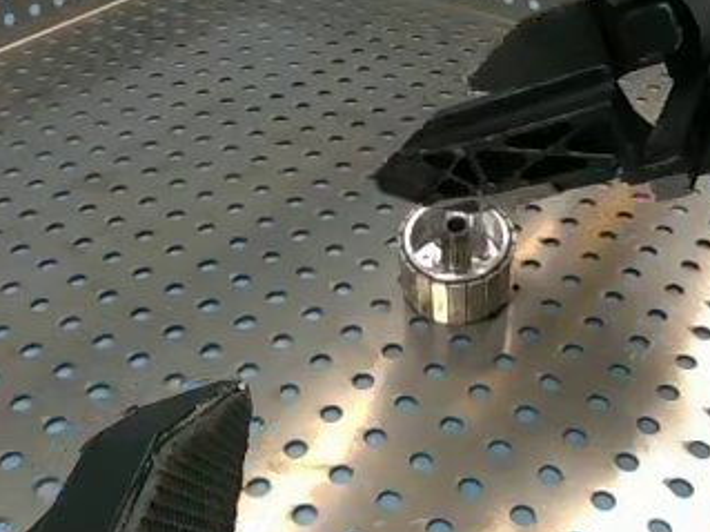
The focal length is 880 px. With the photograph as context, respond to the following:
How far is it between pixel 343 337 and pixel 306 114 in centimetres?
13.8

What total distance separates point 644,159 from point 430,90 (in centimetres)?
19.0

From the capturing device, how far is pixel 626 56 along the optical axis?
0.734 ft

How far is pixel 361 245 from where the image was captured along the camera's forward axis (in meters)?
0.306

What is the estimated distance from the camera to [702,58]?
0.693ft

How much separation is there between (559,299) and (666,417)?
0.177 feet

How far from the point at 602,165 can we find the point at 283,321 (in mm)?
109

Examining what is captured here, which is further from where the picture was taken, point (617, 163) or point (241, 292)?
point (241, 292)

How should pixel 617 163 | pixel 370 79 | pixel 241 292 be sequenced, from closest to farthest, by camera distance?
pixel 617 163
pixel 241 292
pixel 370 79

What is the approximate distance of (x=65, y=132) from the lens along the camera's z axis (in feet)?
1.191

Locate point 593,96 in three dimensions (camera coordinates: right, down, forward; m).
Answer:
(0.058, -0.041, 0.210)

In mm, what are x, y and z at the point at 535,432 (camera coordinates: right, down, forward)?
(50, 46, 238)

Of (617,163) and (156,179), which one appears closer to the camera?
(617,163)

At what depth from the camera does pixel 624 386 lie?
0.816 ft

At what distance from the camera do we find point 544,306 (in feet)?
0.910

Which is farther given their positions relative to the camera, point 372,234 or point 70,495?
point 372,234

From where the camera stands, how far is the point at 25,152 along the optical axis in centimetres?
35.2

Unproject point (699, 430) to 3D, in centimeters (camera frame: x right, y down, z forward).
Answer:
(9.5, 4.6, 23.6)

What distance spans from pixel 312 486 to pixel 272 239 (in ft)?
0.352

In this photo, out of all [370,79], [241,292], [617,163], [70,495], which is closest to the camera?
[70,495]

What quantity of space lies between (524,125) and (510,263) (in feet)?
0.184

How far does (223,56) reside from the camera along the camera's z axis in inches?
16.25

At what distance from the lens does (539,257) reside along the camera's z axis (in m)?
0.292
